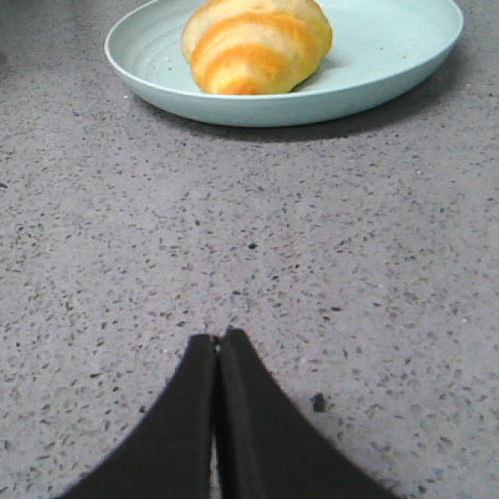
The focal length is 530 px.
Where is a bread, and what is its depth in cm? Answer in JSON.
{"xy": [254, 37], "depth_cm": 26.4}
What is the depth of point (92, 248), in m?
0.209
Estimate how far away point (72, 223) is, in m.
0.223
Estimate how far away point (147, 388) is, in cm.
15.7
